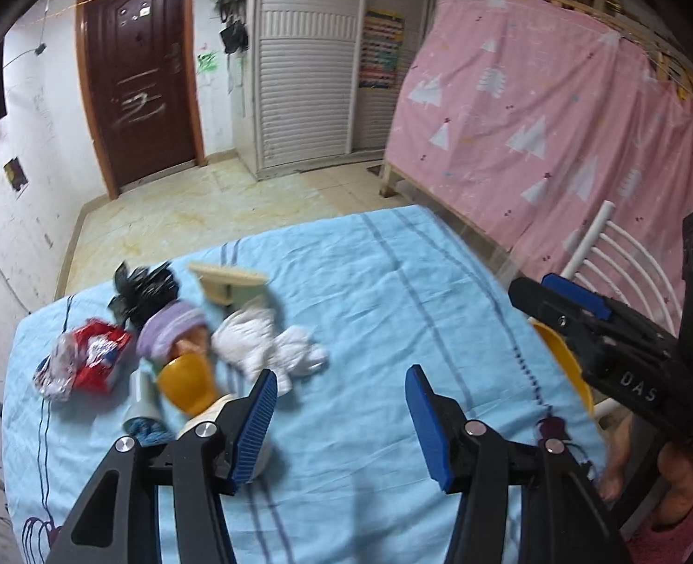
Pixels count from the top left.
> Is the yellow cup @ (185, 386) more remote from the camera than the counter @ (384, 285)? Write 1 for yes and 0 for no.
0
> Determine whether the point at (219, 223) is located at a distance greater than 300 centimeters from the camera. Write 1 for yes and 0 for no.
0
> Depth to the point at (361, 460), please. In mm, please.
160 millimeters
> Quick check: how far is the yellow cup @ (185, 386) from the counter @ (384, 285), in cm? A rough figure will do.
19 centimeters
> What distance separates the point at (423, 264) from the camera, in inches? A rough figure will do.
11 inches
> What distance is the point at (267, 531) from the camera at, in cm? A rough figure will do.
12 centimeters
